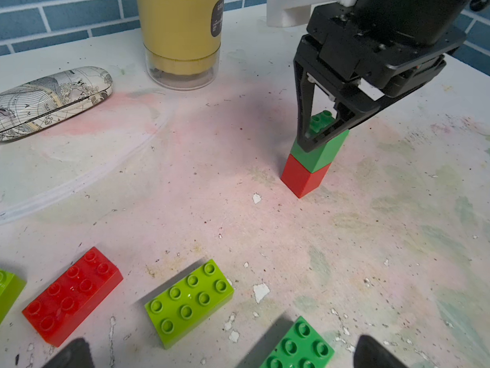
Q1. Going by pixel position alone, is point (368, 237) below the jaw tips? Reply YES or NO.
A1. NO

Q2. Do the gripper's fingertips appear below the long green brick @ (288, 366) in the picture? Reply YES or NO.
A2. NO

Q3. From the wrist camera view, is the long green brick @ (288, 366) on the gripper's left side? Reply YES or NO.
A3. NO

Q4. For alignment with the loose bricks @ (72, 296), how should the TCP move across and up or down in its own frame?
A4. left by 11.4 centimeters; down by 7.4 centimeters

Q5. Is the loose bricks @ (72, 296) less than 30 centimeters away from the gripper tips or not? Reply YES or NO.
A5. YES

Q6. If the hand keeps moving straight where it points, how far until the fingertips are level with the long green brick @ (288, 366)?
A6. 5.2 centimeters

